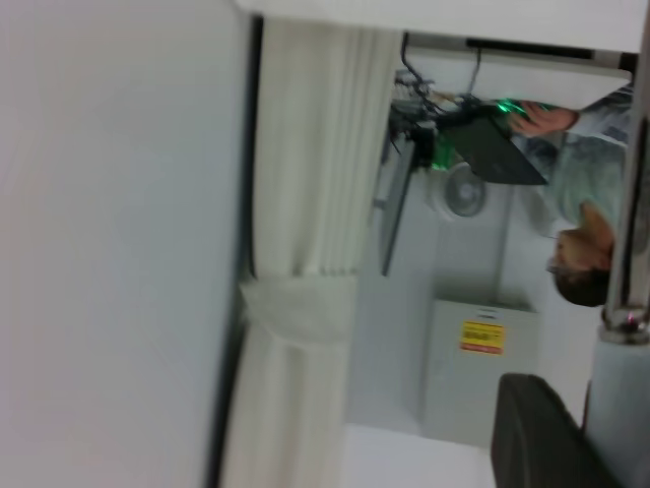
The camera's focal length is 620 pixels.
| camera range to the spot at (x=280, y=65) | 0.85 m |
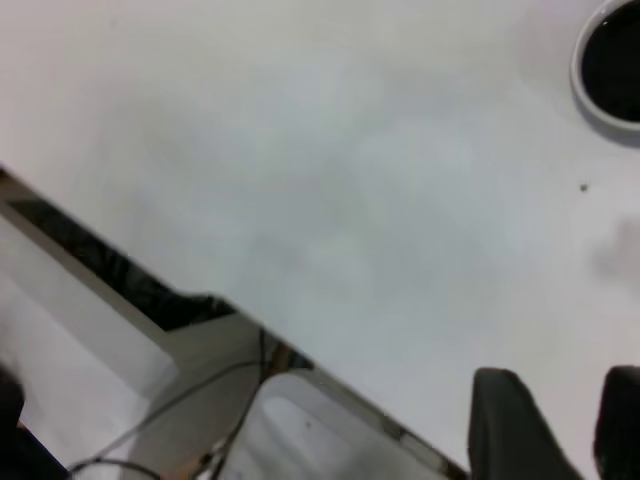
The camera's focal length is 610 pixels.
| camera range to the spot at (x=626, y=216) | 0.43 m |
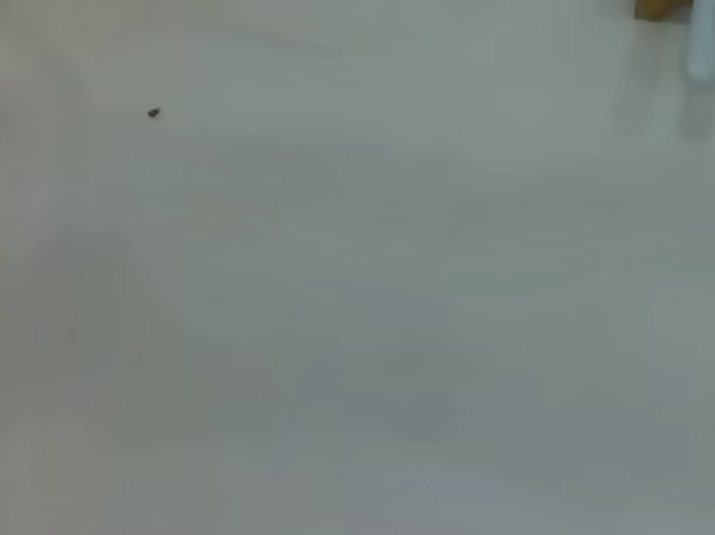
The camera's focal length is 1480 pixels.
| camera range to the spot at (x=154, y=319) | 0.55 m |
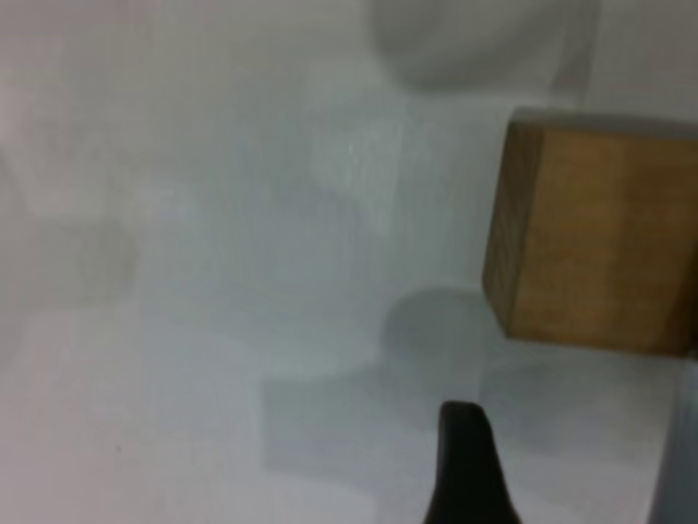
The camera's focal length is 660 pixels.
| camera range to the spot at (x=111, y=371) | 0.15 m |
